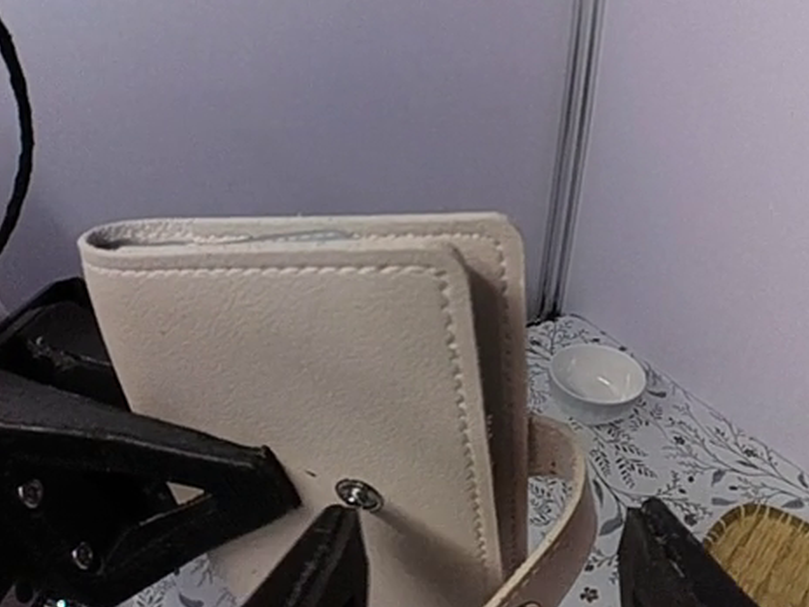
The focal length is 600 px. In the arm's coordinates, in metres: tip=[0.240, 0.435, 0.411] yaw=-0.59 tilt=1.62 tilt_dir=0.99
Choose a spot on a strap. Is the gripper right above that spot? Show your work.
Strap: pixel (534, 592)
Where the gripper would land: (491, 533)
Offset right in the image: about 0.008 m
Offset up in the image: about -0.007 m
Image right, in the arm's axes = (cos(yaw), sin(yaw)) = (cos(-0.59), sin(-0.59)) = (0.831, -0.556)
Image up, in the arm's axes = (-sin(yaw), cos(yaw)) = (0.556, 0.831)
Move = offset right * image right + offset up * image up = 0.008 * (0.831, -0.556) + (-0.007) * (0.556, 0.831) = (0.003, -0.010) m
Target = tip + move = (0.240, 0.435) + (0.003, -0.010) = (0.243, 0.425) m
Length of the move = sqrt(0.003^2 + (-0.010)^2) = 0.010 m
Lined up (within 0.02 m)? 0.010 < 0.02, so yes
